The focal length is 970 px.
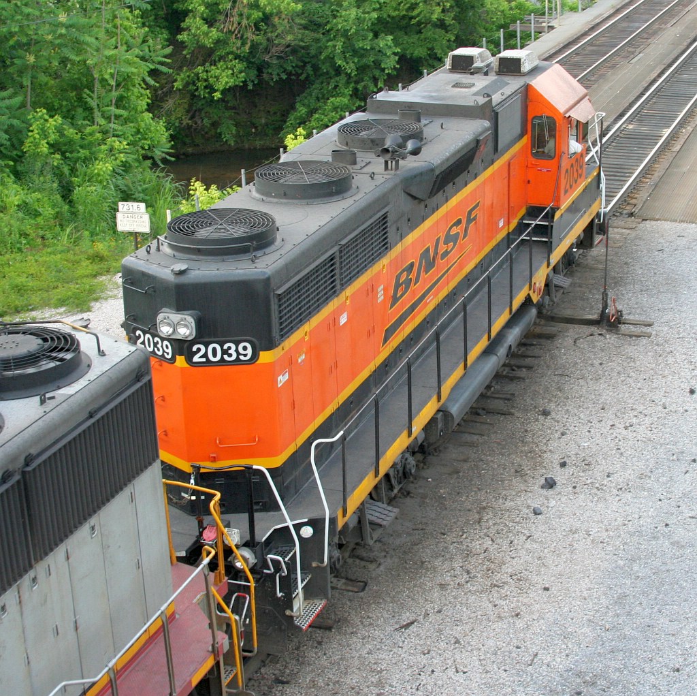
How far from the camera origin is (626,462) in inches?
384

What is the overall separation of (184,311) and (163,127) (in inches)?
676

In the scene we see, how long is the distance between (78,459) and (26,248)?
494 inches

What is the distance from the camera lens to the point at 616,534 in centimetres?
864

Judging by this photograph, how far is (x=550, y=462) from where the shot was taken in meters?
9.86

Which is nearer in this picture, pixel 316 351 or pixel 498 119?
pixel 316 351

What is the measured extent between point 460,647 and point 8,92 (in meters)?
16.4

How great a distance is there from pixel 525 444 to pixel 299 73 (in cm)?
2643

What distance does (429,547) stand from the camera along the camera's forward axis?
853 centimetres

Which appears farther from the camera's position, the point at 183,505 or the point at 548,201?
the point at 548,201

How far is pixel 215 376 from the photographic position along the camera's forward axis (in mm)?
6844

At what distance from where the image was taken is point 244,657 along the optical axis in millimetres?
6879

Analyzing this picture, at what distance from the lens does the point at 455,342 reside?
9.93 meters

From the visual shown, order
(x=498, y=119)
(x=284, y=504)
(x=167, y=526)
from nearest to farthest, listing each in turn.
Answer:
1. (x=167, y=526)
2. (x=284, y=504)
3. (x=498, y=119)

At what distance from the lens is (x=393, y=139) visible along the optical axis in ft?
29.5

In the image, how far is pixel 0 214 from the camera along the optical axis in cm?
1738

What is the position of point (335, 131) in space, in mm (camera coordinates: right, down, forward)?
(-140, -2291, 10242)

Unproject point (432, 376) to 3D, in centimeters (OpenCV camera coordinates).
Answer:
(81, 28, 929)

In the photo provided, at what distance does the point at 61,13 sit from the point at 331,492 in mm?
16070

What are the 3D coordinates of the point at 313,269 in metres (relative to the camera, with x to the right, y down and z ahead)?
(-0.26, -0.59, 7.28)

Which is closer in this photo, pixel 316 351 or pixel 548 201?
pixel 316 351

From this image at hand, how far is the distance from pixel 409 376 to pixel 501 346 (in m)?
2.60

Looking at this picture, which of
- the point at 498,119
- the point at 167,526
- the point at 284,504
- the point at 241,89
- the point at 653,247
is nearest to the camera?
the point at 167,526
